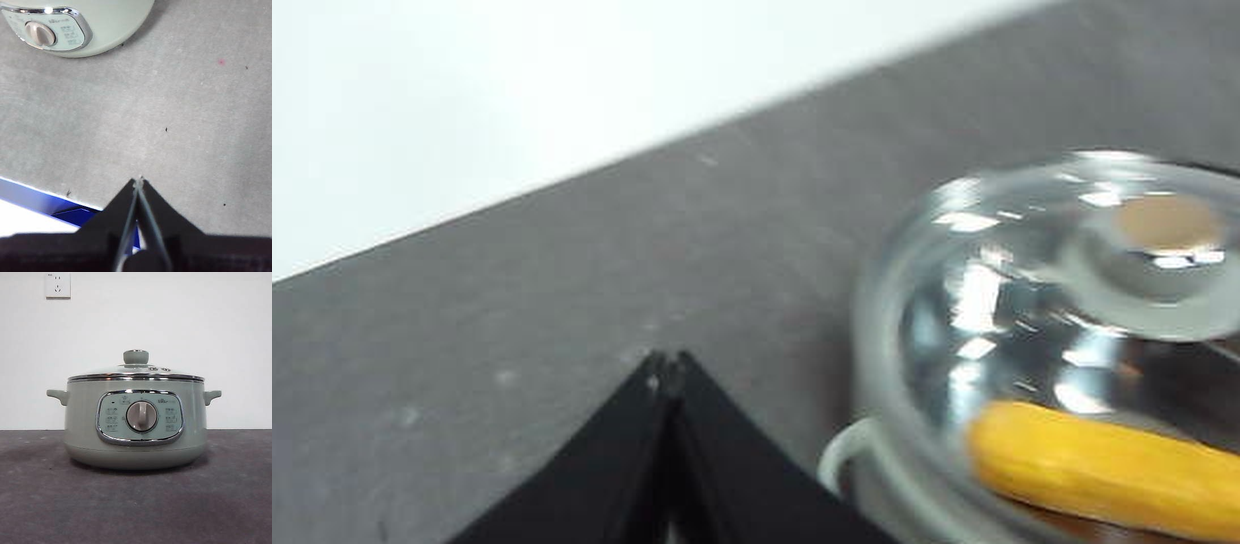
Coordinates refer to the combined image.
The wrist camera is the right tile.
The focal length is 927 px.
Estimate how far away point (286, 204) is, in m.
0.710
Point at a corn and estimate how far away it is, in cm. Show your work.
Location: (1137, 477)
Edges: (1125, 525), (1146, 429)
Size in pixels = √((1146 − 1125)² + (525 − 429)²) = 98 px
True size ≈ 4.2 cm
Distance from the camera = focal length × true size ÷ size in pixels = 927 × 4.2 ÷ 98 = 39.7 cm
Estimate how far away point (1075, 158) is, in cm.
47.6
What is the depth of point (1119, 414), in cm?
48.3
